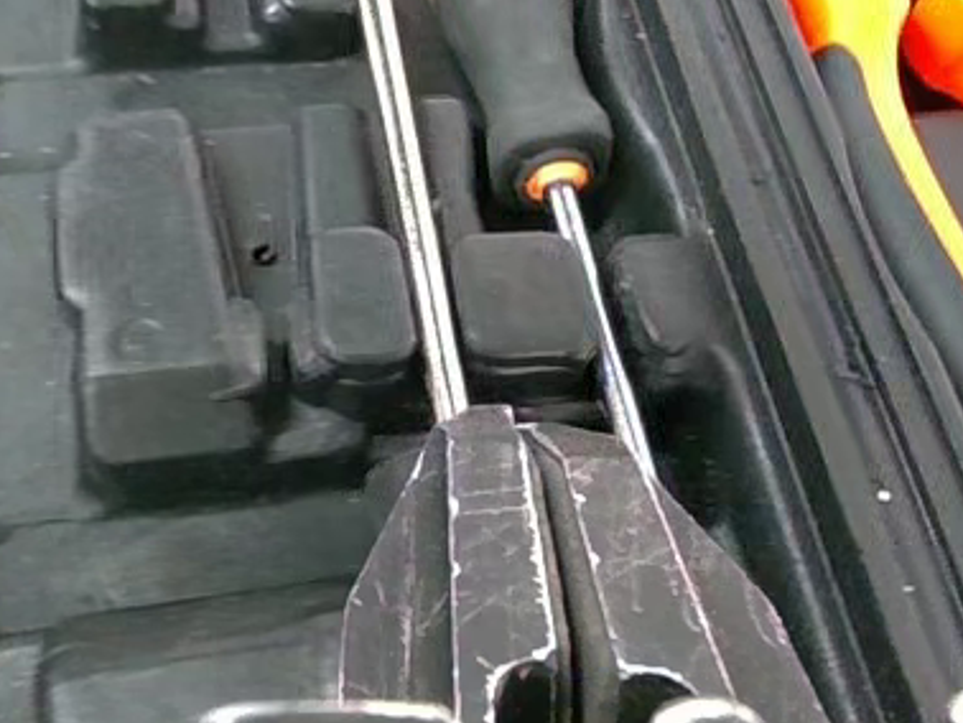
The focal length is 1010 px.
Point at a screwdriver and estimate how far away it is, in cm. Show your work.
Pixel: (500, 16)
Edges: (486, 155), (609, 123)
Size in pixels = √((609 - 486)² + (155 - 123)²) = 127 px
Physical size ≈ 1.8 cm
Depth = focal length · physical size / size in pixels = 1010 · 1.8 / 127 = 14.3 cm
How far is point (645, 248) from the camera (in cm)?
13.7
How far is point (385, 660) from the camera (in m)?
0.07
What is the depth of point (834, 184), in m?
0.14
